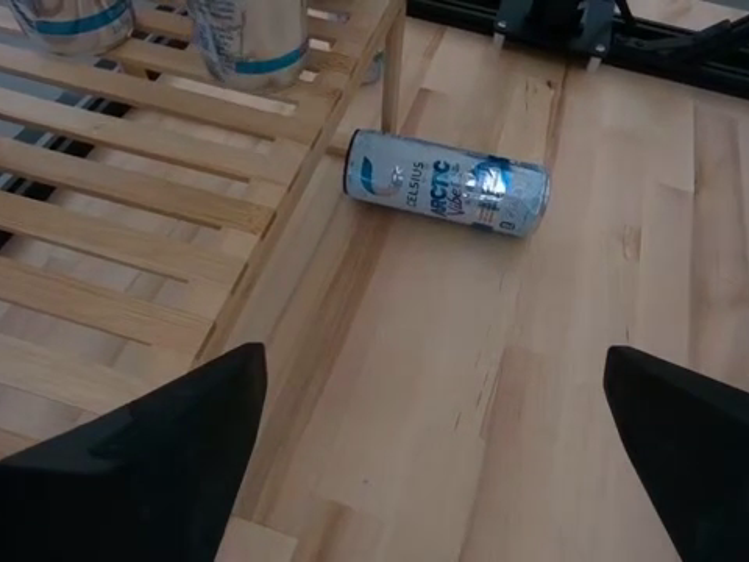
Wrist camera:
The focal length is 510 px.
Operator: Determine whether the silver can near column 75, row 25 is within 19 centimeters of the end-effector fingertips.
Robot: nope
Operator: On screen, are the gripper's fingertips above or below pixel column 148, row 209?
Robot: below
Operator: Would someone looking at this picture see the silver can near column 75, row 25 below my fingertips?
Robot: nope
